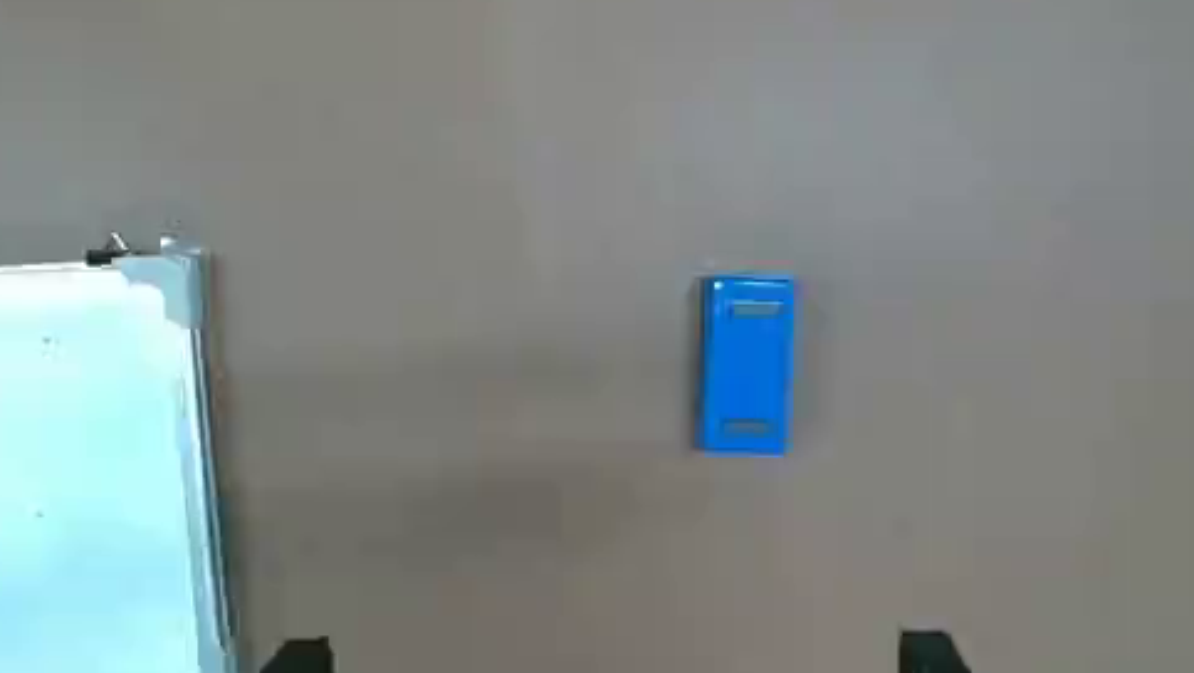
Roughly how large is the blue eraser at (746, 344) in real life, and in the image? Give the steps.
True span ≈ 10.7 cm
Edges: (743, 454), (749, 279)
Span in pixels = sqrt((749 - 743)^2 + (454 - 279)^2) = 175 px
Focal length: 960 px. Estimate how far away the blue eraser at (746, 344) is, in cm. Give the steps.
Distance from the camera = focal length * true span / span in pixels = 960 * 10.7 / 175 = 58.7 cm
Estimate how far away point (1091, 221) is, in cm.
61.4
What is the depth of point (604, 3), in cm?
59.6
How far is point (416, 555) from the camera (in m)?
0.62
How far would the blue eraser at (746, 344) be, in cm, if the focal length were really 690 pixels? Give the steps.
Distance from the camera = focal length * true span / span in pixels = 690 * 10.7 / 175 = 42.2 cm
